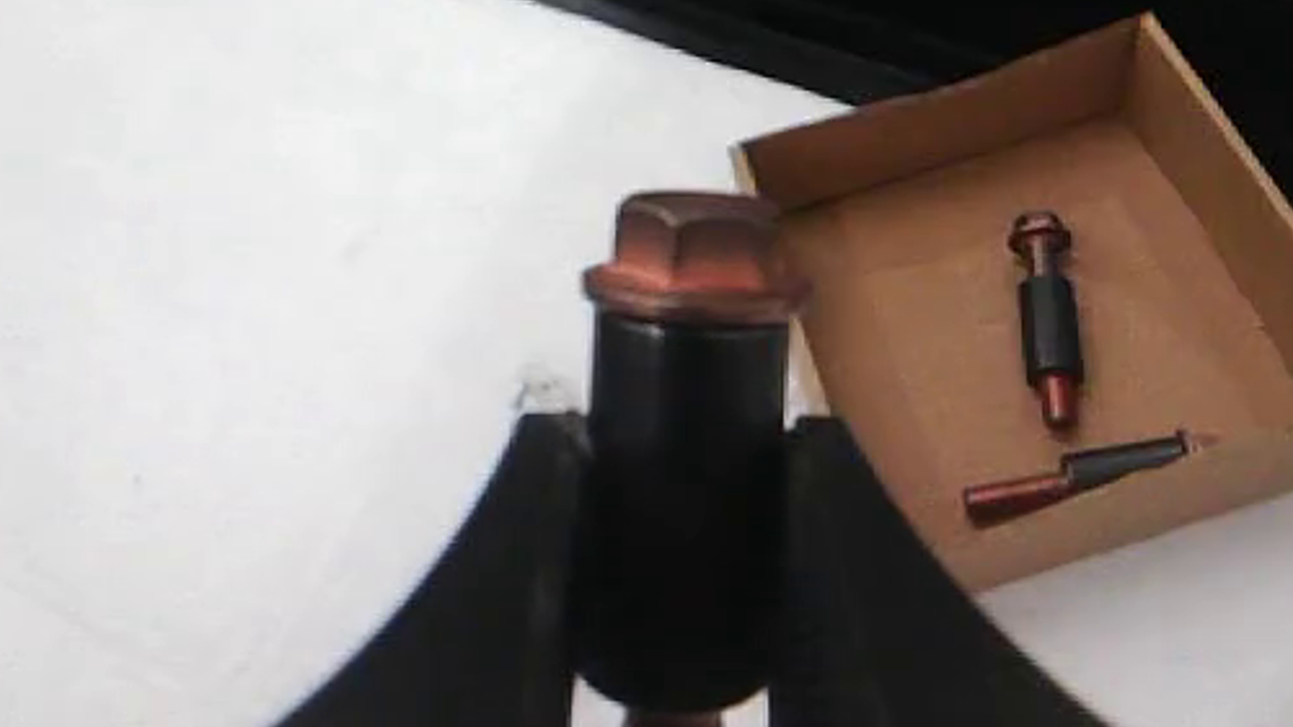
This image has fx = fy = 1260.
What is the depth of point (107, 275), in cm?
52.6
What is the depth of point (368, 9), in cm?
59.5
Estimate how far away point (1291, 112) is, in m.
0.448
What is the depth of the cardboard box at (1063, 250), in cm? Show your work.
Actual span: about 16.0 cm
Edges: (1005, 68), (1154, 534)
Span in pixels = sqrt((1154 - 1005)^2 + (534 - 68)^2) = 489 px
Distance = focal length * actual span / span in pixels = 1260 * 16.0 / 489 = 41.2 cm
